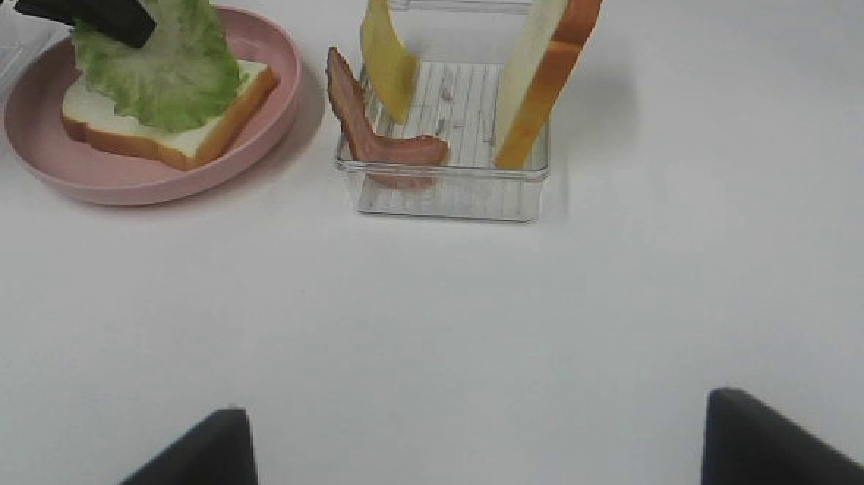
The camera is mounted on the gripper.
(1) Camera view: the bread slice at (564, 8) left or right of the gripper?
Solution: right
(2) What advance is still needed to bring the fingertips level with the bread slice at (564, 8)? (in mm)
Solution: 345
